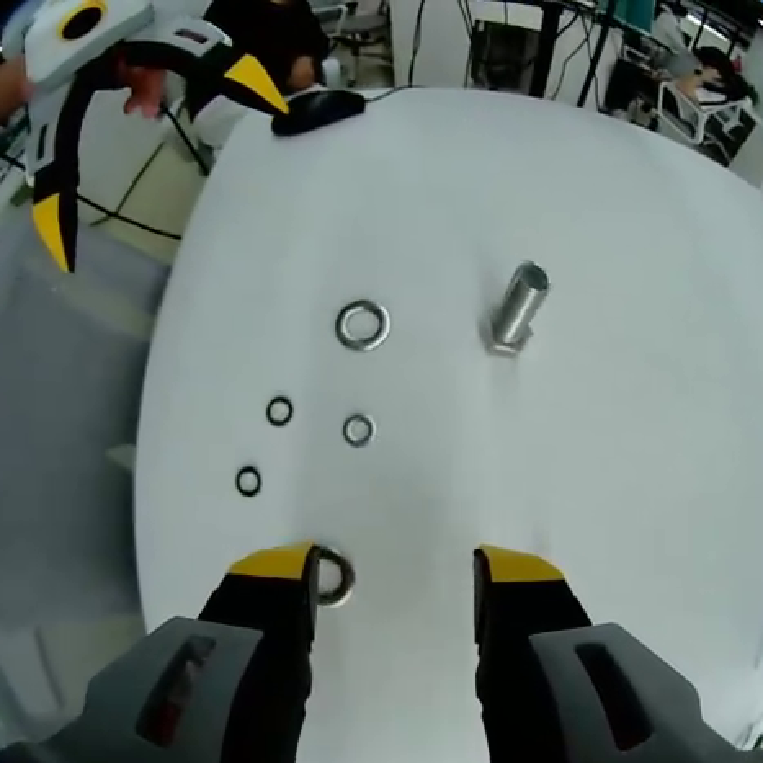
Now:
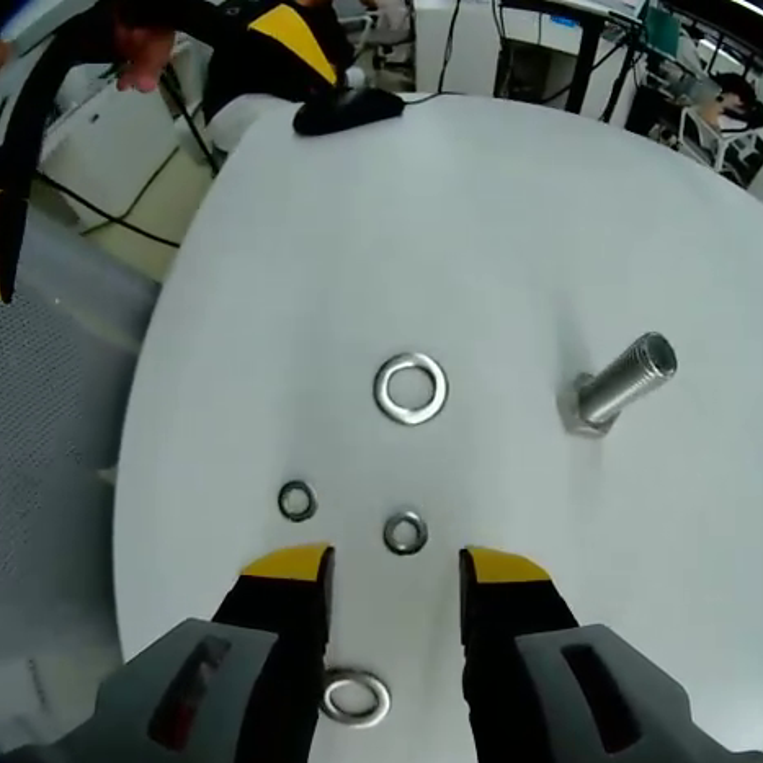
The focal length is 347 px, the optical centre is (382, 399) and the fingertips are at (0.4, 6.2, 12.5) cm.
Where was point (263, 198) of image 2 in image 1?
[250, 193]
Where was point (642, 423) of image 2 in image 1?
[560, 346]
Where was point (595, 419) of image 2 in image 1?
[508, 339]
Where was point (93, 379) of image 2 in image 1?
[106, 359]
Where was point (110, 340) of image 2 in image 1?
[120, 322]
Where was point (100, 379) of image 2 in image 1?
[111, 358]
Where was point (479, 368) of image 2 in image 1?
[420, 310]
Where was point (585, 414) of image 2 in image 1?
[499, 336]
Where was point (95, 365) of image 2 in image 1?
[107, 346]
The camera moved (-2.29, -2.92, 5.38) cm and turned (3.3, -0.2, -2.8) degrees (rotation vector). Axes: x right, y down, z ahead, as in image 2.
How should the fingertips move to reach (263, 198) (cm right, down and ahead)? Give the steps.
Same point in image 1: (250, 193)
Lens distortion: too large to triangulate
Depth ≈ 22.2 cm
Right of the camera ≈ -9.1 cm
Down from the camera ≈ -15.3 cm
Offset = (right, down, depth) − fingertips = (-9.1, -15.3, 22.2) − (0.4, 6.2, 12.5) = (-9.5, -21.5, 9.7) cm
Between the fingers? no
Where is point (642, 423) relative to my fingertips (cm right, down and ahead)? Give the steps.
Same point in image 1: (560, 346)
Lens distortion: too large to triangulate
Depth ≈ 14.9 cm
Right of the camera ≈ 14.1 cm
Down from the camera ≈ 1.3 cm
Offset = (right, down, depth) − fingertips = (14.1, 1.3, 14.9) − (0.4, 6.2, 12.5) = (13.7, -4.9, 2.4) cm
Between the fingers? no
